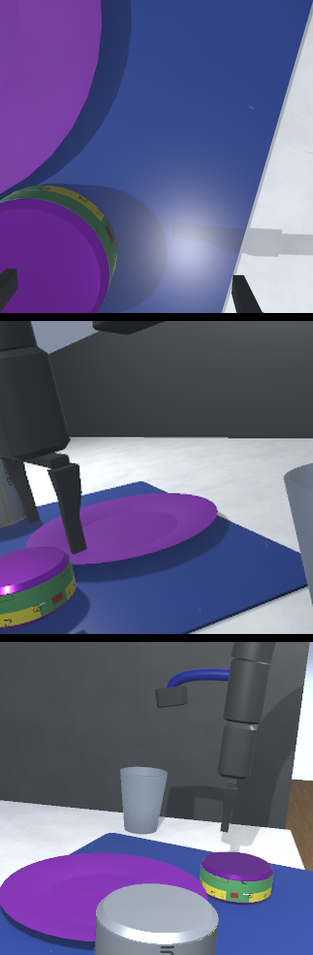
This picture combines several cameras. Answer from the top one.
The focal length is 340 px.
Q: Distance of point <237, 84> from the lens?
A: 19.7 centimeters.
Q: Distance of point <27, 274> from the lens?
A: 18.7 centimeters.
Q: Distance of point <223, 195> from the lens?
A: 21.0 centimeters.
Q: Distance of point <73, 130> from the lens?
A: 20.7 centimeters.
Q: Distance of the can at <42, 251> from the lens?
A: 18.4 centimeters.
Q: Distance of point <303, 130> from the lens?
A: 20.2 centimeters.
